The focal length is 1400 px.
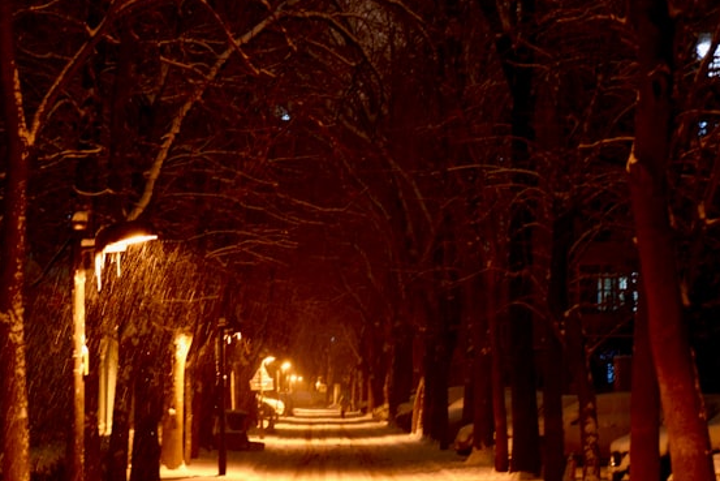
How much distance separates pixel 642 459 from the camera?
20.5 meters

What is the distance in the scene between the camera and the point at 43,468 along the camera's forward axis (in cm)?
2094

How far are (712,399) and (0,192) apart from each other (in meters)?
18.2

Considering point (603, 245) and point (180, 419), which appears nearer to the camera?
point (180, 419)

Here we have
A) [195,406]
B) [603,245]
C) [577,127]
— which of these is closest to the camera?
[577,127]

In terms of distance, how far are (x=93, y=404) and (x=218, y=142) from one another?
9.18 meters

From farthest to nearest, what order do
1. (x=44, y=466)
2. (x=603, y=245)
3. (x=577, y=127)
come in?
1. (x=603, y=245)
2. (x=577, y=127)
3. (x=44, y=466)

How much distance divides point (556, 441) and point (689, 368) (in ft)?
35.6

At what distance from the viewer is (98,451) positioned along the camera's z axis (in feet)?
72.5

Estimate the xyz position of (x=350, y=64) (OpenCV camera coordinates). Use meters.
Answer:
(-0.16, -3.07, 24.46)

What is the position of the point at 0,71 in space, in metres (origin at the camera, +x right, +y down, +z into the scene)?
(-3.89, -1.83, 15.16)

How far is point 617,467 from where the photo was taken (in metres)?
23.8

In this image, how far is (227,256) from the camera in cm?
3177

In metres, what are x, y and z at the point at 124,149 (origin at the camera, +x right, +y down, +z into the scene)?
(-3.83, -1.48, 22.75)

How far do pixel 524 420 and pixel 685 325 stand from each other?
47.2 feet

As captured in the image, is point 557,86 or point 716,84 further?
point 557,86

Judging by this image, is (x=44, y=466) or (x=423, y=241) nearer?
(x=44, y=466)

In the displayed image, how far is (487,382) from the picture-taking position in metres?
40.1

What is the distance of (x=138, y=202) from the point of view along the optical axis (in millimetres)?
20129

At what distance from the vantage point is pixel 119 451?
2415 centimetres

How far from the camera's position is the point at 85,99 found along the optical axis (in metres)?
20.3

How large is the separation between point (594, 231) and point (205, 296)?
309 inches

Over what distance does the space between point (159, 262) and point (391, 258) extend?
96.7ft
